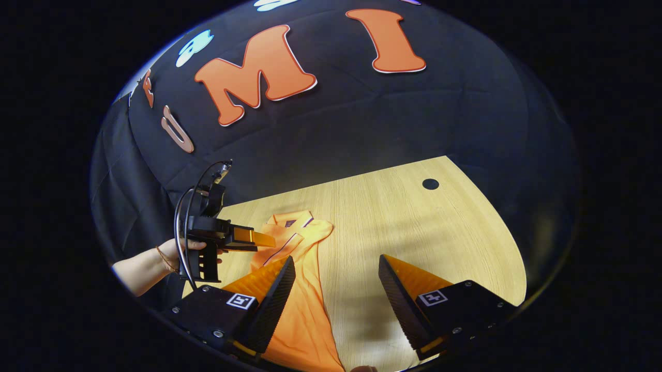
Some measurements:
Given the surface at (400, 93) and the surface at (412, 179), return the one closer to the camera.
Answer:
the surface at (400, 93)
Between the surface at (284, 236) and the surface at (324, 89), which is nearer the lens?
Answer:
the surface at (324, 89)
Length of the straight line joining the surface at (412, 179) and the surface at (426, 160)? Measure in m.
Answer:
around 0.122 m
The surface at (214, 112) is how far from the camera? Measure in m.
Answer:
around 0.392 m
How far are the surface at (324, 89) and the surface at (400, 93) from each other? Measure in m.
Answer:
around 0.205 m
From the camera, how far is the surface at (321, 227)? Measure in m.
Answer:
around 0.438 m
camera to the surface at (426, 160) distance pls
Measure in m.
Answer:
around 0.523 m
